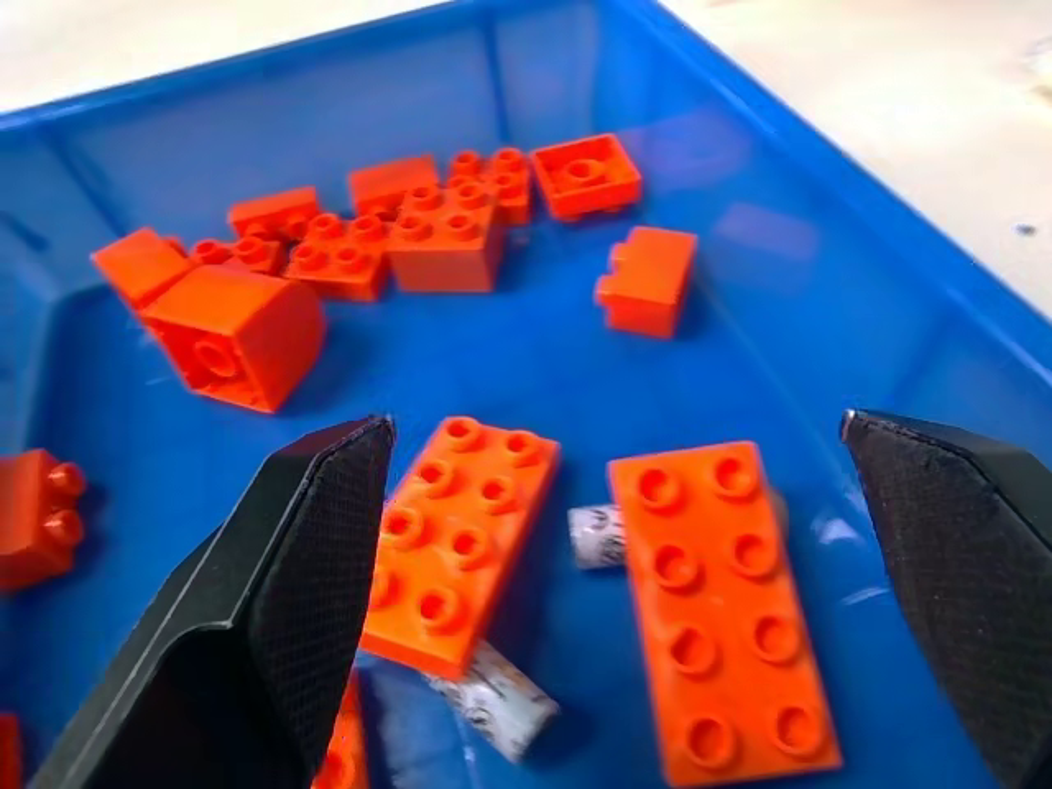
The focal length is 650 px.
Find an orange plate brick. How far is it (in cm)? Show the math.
Pixel: (735, 682)
Endpoints: (641, 629), (798, 600)
Apparent span = √((798 − 641)² + (629 − 600)²) = 160 px
Real span ≈ 3.1 cm
Distance = focal length × real span / apparent span = 650 × 3.1 / 160 = 12.6 cm
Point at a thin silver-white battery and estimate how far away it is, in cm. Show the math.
Pixel: (498, 699)
Endpoints: (468, 722), (518, 669)
Apparent span = √((518 − 468)² + (722 − 669)²) = 73 px
Real span ≈ 1.3 cm
Distance = focal length × real span / apparent span = 650 × 1.3 / 73 = 11.6 cm
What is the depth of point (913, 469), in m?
0.08
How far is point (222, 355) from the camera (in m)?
0.18
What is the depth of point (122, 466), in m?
0.18
